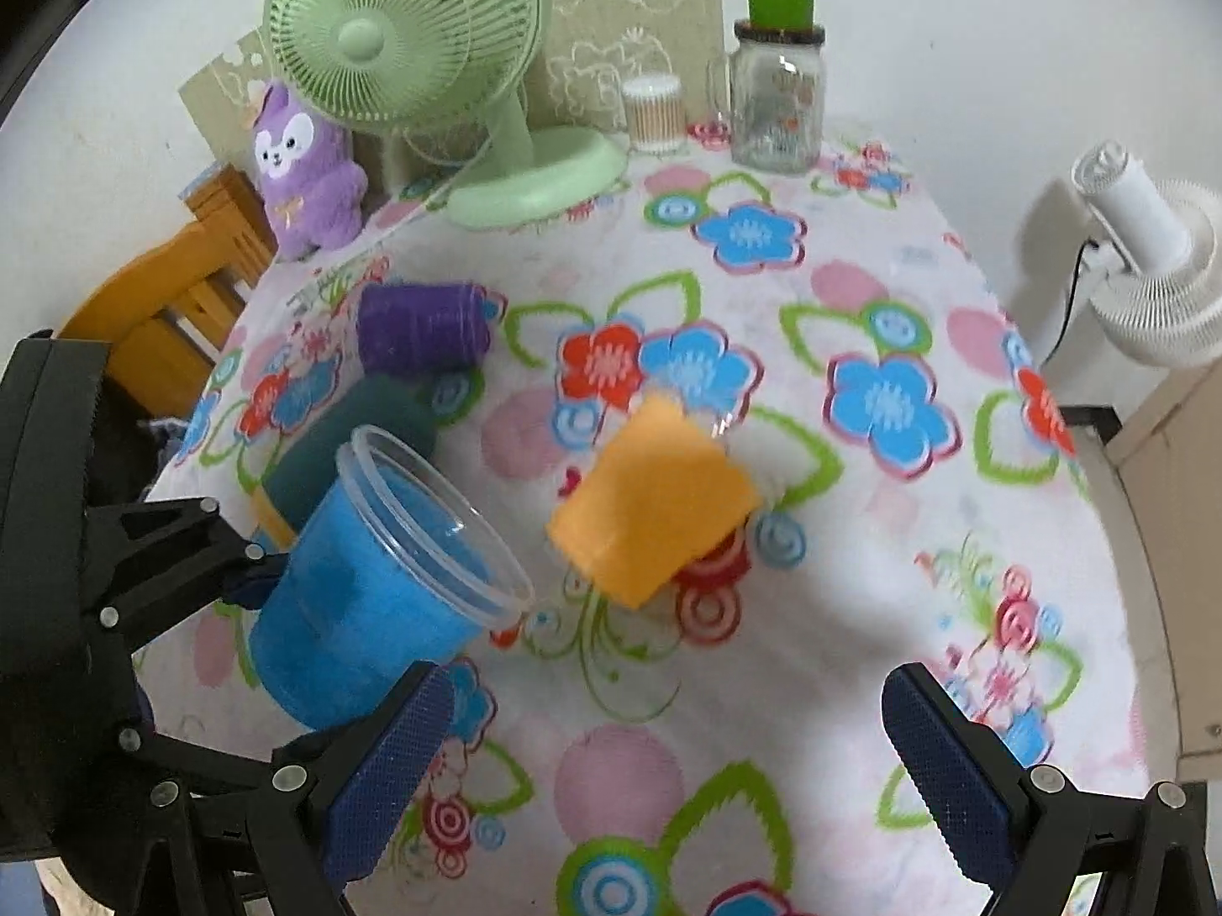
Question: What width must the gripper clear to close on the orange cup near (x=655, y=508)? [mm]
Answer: I'd say 73 millimeters.

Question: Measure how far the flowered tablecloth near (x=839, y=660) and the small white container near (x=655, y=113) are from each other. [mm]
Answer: Around 461 millimeters, point to point.

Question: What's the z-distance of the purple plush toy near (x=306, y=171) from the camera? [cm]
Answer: About 32.4 centimeters.

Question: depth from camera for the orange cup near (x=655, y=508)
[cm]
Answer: Roughly 19.3 centimeters from the viewpoint.

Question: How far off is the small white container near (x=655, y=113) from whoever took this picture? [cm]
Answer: Maybe 36.2 centimeters.

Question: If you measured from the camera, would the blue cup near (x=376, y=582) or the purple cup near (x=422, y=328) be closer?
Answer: The blue cup.

